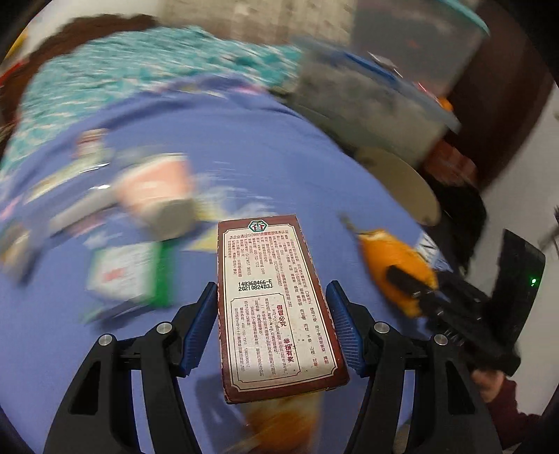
depth from camera for the surface at [403, 222] ~0.280 m.
Length of the straight line joining the blue cloth @ [244, 149] and the surface at [224, 266]? Don't guess: give null if it isn't shown. ~0.234 m.
How far back from the lens is the surface at [191, 118]? ~0.332 m.
Where in the image can you see the flat brown-and-white printed carton? Don't guess: give null if it isn't shown. [273, 307]
Locate the green-and-white box with one point. Don't guess: give null if it isn't shown. [129, 272]
